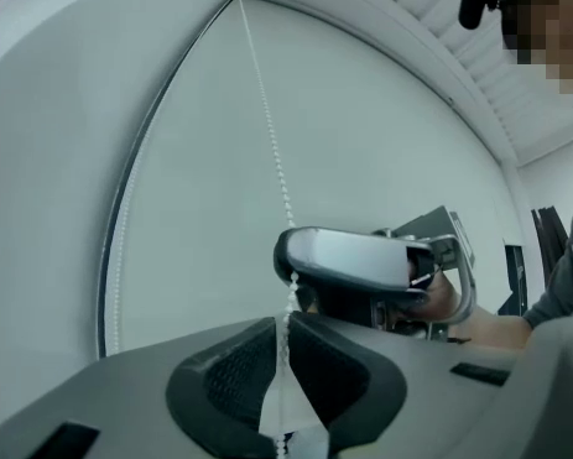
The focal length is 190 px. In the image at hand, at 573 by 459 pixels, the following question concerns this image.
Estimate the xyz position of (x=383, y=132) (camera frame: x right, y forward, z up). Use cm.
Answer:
(25.4, 42.5, 25.1)

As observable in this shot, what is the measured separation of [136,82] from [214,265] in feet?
0.978

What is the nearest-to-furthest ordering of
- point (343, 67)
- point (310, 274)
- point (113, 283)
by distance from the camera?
point (310, 274)
point (113, 283)
point (343, 67)

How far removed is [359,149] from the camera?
36.7 cm

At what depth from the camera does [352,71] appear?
1.614 ft

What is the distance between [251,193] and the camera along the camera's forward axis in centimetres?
25.7

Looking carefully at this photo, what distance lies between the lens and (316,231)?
3.74 inches

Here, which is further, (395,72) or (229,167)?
(395,72)

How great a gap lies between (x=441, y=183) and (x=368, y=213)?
0.390 meters

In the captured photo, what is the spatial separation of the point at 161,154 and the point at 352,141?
0.358 meters

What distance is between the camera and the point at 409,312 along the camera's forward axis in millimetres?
127

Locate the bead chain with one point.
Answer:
(274, 146)

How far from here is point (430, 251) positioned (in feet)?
0.355

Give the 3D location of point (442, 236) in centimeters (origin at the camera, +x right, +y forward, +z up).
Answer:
(11.3, 11.3, -0.6)

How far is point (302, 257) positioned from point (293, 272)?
0.011m

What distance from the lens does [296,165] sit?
0.974 ft

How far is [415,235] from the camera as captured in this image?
148 millimetres

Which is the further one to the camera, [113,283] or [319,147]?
[319,147]
